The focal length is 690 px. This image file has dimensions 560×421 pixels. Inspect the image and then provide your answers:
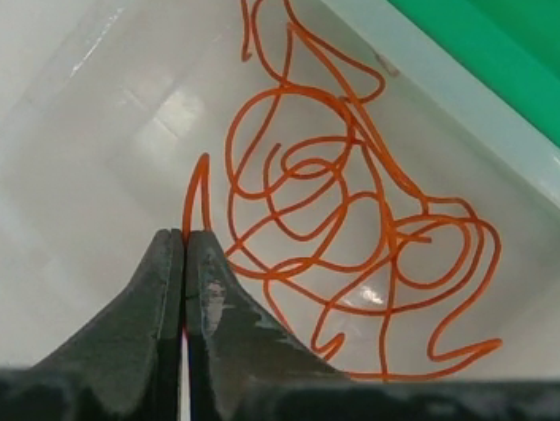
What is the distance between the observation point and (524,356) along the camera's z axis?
230 millimetres

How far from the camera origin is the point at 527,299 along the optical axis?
241 millimetres

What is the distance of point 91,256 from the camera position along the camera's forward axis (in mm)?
201

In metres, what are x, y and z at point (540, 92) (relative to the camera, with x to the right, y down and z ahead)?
(0.058, -0.027, 0.161)

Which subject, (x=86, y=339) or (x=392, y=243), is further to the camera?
(x=392, y=243)

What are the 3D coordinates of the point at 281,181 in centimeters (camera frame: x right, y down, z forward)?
(0.0, -1.1, 25.2)

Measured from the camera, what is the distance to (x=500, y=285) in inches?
9.55

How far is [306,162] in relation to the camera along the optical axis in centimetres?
24.9

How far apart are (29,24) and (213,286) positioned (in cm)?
20.5

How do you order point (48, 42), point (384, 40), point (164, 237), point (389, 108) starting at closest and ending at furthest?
point (164, 237), point (384, 40), point (389, 108), point (48, 42)

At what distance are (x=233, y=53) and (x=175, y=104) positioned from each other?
0.030 m

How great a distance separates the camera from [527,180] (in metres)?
0.165

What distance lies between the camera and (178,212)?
0.856 feet

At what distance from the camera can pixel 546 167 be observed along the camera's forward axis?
164 millimetres

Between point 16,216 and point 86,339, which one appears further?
point 16,216

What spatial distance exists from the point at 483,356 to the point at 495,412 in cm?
22.1

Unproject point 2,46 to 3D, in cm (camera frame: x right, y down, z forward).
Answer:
(-11.6, -6.8, 27.1)

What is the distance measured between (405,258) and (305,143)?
53mm

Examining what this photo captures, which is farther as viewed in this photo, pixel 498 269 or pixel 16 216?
pixel 498 269

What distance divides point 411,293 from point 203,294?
0.155 metres

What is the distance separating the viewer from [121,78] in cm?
20.0

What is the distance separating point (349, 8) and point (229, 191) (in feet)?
0.342

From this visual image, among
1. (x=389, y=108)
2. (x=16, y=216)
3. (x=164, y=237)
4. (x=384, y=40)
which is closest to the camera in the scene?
(x=164, y=237)
